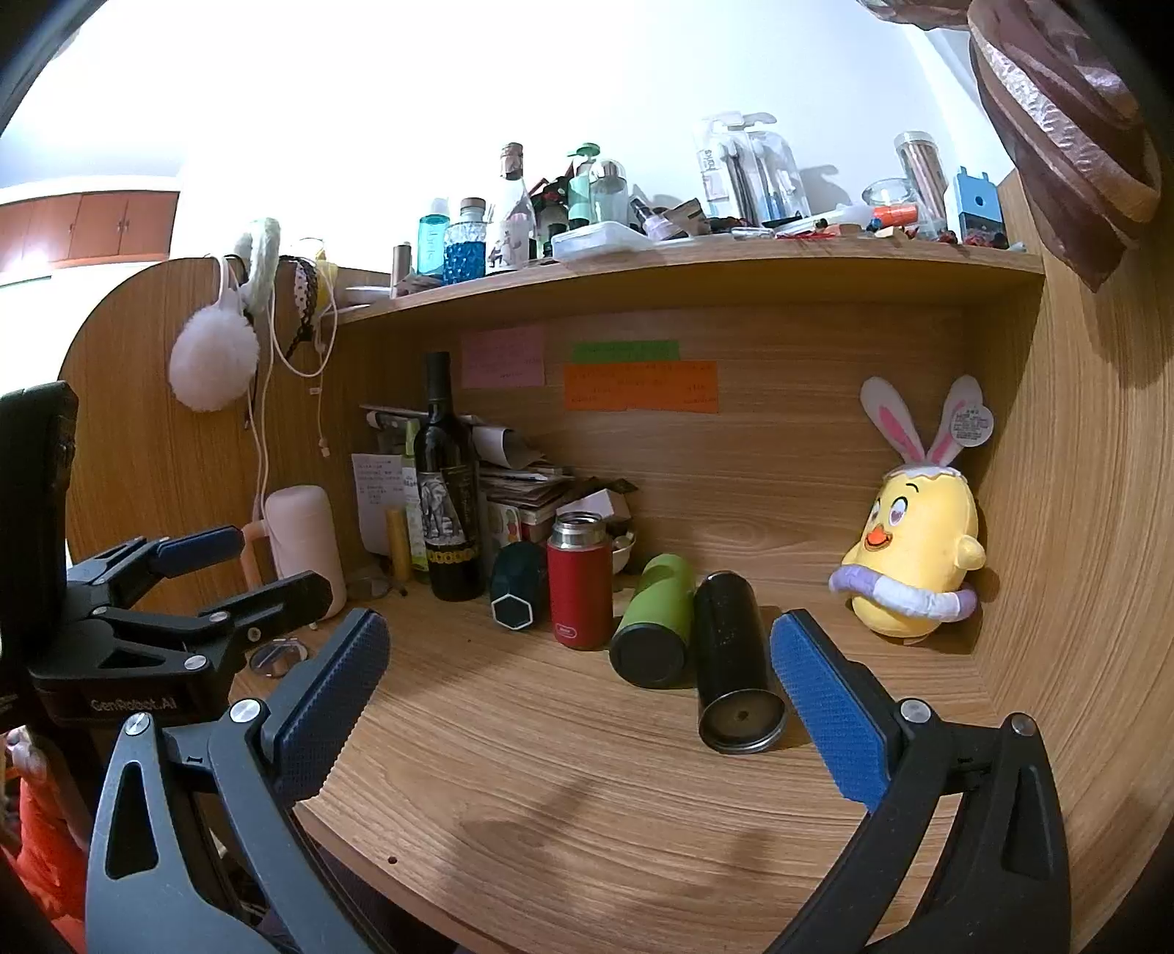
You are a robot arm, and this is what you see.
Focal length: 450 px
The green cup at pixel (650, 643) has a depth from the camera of 35 centimeters.
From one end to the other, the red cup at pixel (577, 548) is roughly 13 centimeters.
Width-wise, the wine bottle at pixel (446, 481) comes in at 7 centimeters.
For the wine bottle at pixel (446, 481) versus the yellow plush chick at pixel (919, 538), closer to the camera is the yellow plush chick.
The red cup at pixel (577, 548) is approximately 6 centimeters in width.
